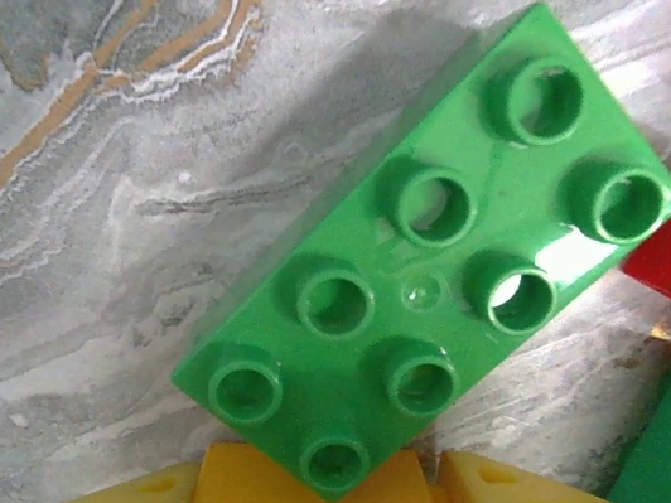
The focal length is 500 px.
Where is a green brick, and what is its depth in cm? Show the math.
Location: (515, 174)
Opposite edges: (227, 423), (610, 94)
Size in pixels = sqrt((610 - 227)**2 + (423 - 94)**2) = 505 px
Actual size ~ 6.0 cm
Depth = focal length * actual size / size in pixels = 500 * 6.0 / 505 = 5.9 cm
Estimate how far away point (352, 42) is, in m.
0.071
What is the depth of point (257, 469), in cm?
8.1
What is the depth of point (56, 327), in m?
0.082
